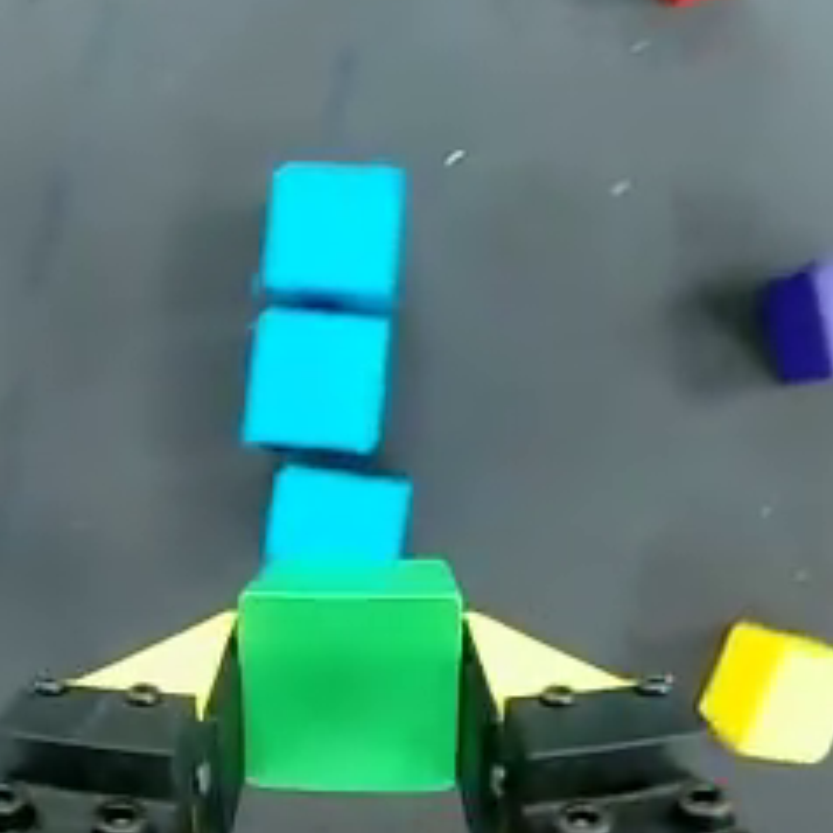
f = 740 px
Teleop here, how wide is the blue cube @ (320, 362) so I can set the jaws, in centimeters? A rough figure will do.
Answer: 3 centimetres
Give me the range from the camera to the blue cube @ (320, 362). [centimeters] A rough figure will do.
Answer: 17 centimetres
